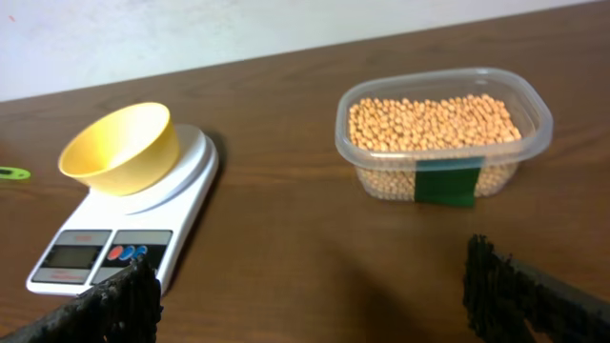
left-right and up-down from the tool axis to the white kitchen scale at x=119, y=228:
left by 7 in, down by 4 in
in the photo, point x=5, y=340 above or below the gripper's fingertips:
below
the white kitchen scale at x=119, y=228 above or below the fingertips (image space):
above
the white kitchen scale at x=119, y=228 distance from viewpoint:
12 in
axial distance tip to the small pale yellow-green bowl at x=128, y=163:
7 in
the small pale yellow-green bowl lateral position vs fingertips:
left by 6 in
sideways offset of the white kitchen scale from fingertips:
left by 7 in
